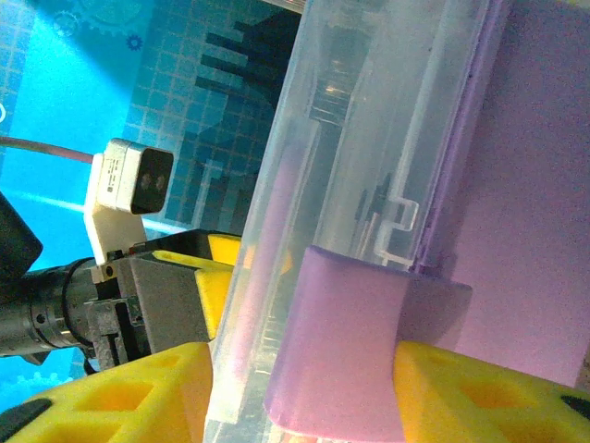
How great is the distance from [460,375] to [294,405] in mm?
42

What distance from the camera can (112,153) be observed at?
0.216m

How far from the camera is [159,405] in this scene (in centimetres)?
6.2

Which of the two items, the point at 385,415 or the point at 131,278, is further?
the point at 131,278

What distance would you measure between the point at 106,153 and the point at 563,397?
0.233m

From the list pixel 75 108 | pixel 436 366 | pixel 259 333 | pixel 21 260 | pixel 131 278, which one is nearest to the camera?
pixel 436 366

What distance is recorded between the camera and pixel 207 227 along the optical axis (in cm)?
72.8

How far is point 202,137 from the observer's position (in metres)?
0.711

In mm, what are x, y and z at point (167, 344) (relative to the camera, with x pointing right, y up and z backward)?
(-61, -59, -173)

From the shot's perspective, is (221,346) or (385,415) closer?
(385,415)

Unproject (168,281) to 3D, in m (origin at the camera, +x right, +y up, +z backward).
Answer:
(-0.060, -0.029, -0.172)

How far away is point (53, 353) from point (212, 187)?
401 mm

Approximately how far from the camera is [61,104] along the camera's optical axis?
2.186 ft

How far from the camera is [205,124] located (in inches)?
27.95

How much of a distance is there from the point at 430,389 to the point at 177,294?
13.2cm

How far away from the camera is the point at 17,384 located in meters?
0.590

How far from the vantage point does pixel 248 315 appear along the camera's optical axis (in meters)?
0.142

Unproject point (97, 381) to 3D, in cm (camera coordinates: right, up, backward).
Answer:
(-3.9, -3.1, -7.0)

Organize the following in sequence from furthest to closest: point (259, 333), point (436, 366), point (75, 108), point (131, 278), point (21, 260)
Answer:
point (75, 108), point (21, 260), point (131, 278), point (259, 333), point (436, 366)

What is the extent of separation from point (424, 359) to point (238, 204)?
0.673 meters

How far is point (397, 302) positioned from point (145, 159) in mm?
181

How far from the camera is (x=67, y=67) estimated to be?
0.665m

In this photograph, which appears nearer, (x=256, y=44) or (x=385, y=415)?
(x=385, y=415)
